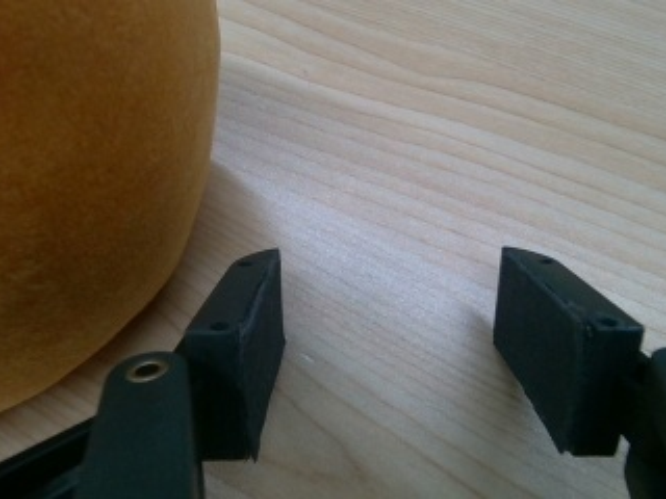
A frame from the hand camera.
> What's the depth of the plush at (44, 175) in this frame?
64 mm
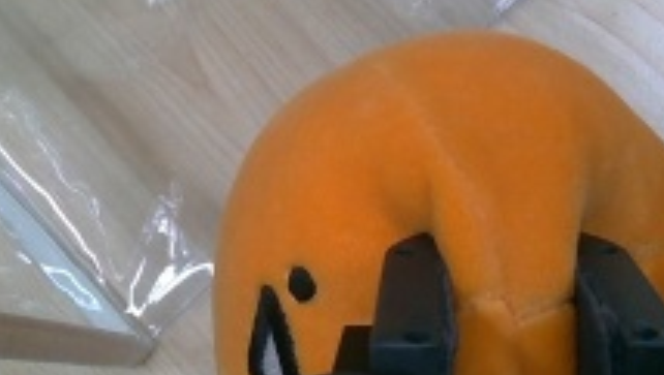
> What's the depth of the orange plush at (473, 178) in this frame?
90 mm
